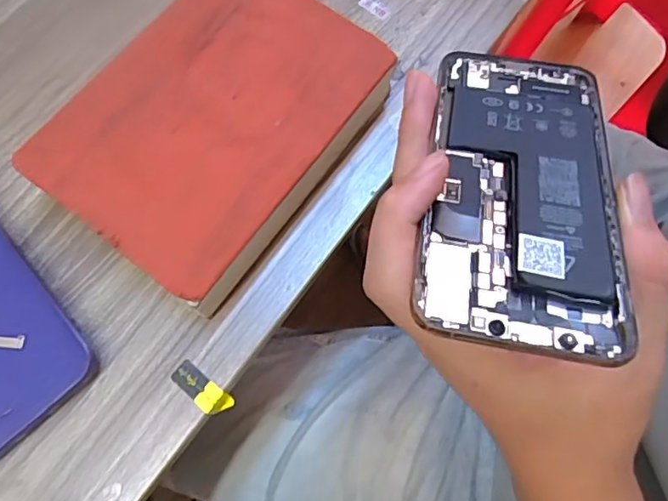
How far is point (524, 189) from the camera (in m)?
0.208
